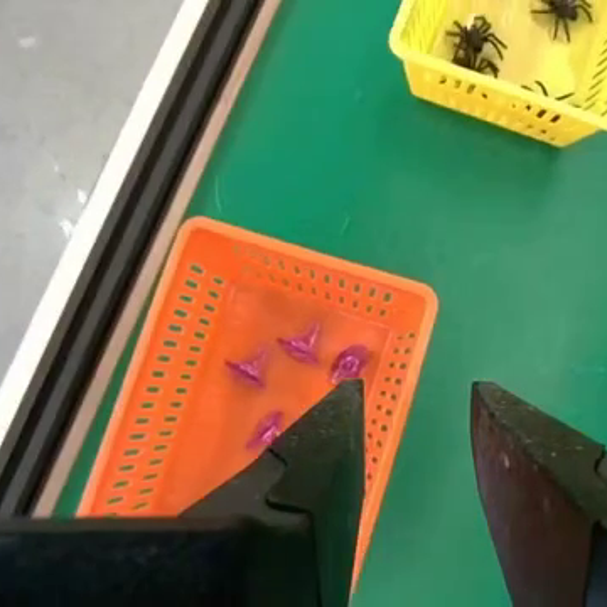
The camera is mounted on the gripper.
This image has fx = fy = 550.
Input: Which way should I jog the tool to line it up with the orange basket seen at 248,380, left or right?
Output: Left
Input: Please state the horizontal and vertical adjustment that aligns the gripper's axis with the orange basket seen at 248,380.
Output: Left: 7.1 cm and down: 7.1 cm
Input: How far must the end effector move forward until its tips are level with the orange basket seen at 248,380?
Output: Around 14.7 cm
